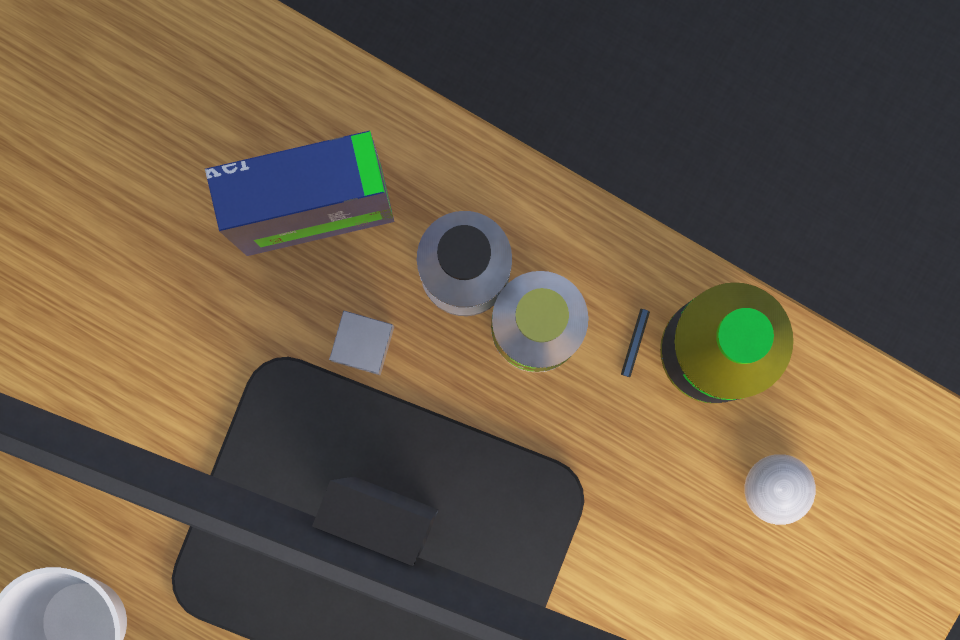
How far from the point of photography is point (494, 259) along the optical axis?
147.6 centimetres

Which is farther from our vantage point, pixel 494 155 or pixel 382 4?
pixel 382 4

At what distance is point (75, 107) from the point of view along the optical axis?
1.61 metres

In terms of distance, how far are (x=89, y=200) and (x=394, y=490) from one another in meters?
0.26

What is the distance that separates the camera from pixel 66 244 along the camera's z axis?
160.7 centimetres

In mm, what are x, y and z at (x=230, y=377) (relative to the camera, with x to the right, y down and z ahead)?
(-153, 35, 1603)

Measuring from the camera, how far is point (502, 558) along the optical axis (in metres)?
1.59

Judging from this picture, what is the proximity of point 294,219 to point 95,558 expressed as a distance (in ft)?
0.91

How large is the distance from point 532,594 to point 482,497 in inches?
2.61

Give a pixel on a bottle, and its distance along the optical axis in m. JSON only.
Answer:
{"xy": [727, 344], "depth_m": 1.411}

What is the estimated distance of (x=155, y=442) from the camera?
1601 mm

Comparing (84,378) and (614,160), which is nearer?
(84,378)

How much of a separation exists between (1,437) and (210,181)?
0.34 meters

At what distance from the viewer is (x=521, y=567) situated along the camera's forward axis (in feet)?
5.21

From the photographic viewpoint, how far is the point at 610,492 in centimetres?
160.0

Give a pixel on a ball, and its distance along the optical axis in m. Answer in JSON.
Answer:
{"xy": [780, 489], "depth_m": 1.558}

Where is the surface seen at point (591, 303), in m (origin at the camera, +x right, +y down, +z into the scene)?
(0.069, -0.010, 1.606)

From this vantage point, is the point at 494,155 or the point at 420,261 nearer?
the point at 420,261

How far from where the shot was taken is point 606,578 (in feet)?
5.24
